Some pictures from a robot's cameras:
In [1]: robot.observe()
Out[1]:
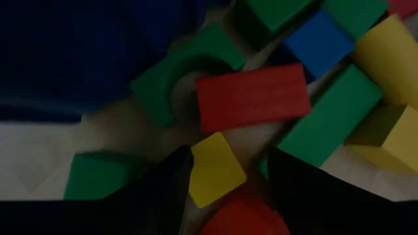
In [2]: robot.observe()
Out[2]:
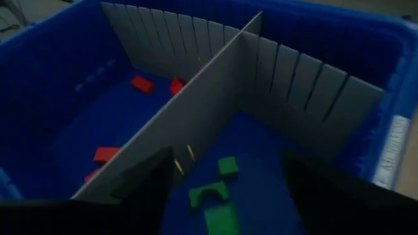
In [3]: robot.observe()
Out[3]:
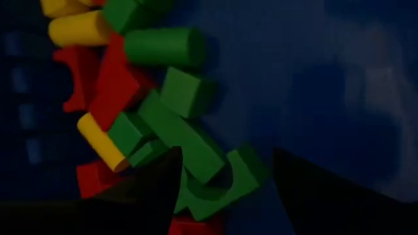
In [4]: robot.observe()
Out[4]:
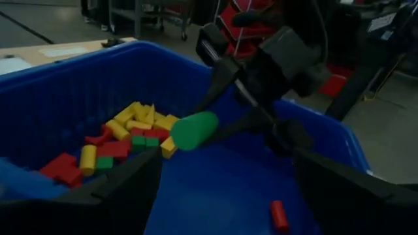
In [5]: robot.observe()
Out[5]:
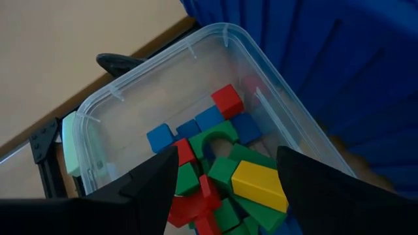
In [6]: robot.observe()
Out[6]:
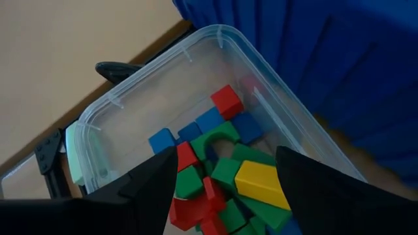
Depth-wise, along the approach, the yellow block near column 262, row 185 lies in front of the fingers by 8.7 centimetres.
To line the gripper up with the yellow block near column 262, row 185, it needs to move 4.3 centimetres right.
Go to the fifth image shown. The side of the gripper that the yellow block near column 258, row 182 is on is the right.
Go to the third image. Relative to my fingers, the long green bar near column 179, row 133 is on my left.
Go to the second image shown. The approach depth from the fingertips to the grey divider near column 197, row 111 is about 19.9 centimetres.
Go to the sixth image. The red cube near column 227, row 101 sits 16.8 centimetres from the gripper's fingertips.
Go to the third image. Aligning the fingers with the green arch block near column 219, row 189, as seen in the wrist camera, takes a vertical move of 5.6 centimetres down.
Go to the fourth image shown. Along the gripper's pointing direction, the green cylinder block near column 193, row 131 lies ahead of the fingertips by 9.4 centimetres.
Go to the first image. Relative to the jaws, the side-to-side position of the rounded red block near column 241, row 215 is 0.8 centimetres right.
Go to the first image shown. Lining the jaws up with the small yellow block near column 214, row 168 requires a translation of 0.8 centimetres left and 0.1 centimetres down.
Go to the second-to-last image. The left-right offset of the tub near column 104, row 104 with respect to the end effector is 11.6 centimetres left.
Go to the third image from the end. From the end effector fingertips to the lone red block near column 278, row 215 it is 40.8 centimetres.
